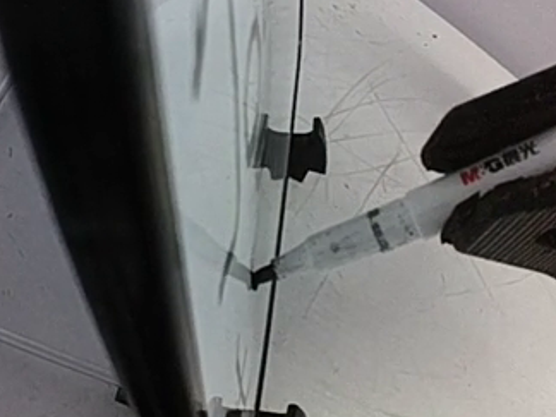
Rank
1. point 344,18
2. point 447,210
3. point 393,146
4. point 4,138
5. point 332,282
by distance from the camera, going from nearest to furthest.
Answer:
point 447,210 < point 4,138 < point 332,282 < point 393,146 < point 344,18

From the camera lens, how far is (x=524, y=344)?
1.143 feet

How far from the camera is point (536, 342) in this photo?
1.168 feet

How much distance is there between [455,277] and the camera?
1.156ft

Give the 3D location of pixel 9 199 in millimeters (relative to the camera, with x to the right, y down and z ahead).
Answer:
(-113, -2, 229)

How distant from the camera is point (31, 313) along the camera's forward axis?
0.680 ft

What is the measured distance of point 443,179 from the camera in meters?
0.10

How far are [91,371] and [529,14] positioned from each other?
24.31 inches

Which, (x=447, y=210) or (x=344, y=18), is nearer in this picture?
(x=447, y=210)

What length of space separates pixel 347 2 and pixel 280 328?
14.13 inches

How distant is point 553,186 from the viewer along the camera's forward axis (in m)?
0.09

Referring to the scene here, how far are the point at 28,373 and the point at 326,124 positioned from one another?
0.824 feet

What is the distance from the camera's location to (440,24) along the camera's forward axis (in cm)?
60.9

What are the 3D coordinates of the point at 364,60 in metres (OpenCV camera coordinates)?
(0.072, -0.118, 0.460)

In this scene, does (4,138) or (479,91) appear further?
(479,91)

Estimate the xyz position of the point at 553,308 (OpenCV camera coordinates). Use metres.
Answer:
(0.199, 0.074, 0.390)

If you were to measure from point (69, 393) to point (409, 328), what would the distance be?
18.1 centimetres

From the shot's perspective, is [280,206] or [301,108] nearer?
[280,206]

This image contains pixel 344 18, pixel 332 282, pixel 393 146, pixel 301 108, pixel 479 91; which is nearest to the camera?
pixel 332 282

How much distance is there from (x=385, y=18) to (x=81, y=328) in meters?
0.44

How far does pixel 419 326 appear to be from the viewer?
0.31m

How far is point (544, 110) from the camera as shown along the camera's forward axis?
9.4cm

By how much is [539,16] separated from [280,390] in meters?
0.56
